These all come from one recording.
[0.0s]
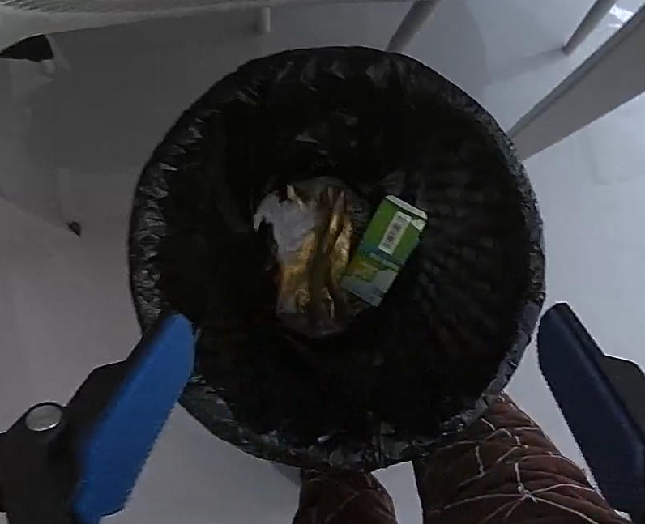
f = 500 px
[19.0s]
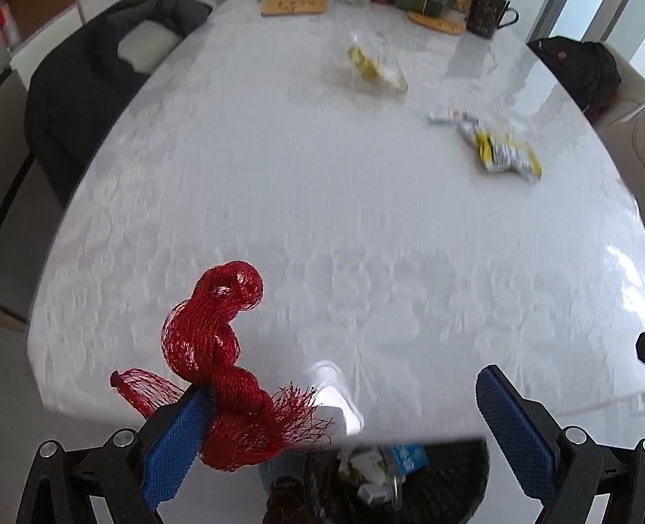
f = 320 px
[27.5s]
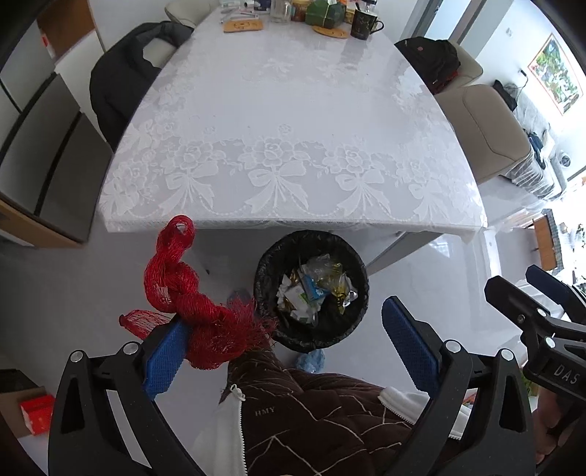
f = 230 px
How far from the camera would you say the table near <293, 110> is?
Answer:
roughly 38.2 cm
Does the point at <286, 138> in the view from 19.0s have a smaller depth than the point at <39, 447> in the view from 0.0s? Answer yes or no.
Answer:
no
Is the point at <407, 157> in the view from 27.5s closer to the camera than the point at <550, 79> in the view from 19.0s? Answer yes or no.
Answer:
yes
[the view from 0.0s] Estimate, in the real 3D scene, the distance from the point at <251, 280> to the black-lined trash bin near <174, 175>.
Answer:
roughly 21.7 cm
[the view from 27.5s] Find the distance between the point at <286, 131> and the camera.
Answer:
roughly 36.3 cm
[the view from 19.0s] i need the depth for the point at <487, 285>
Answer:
roughly 24.2 cm
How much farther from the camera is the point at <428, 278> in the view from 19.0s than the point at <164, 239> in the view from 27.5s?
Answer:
14.2 cm
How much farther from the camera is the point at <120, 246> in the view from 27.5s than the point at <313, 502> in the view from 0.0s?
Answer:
34.6 cm
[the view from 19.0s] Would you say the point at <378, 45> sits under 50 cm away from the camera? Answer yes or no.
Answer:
yes
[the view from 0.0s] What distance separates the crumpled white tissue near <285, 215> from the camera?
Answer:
roughly 51.0 cm
